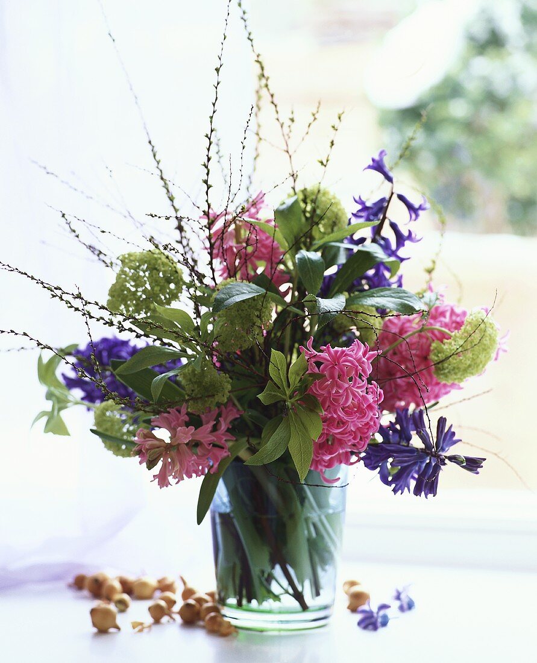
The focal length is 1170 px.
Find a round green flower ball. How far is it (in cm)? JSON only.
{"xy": [144, 283], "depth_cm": 126.0}
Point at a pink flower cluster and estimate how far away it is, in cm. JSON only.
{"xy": [343, 402], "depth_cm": 117.8}
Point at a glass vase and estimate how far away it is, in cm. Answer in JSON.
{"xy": [277, 544], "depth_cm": 136.8}
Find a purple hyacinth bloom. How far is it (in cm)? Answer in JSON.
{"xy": [412, 457], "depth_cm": 127.0}
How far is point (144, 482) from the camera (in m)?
1.713
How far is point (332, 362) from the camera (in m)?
1.181
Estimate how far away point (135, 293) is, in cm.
125.7
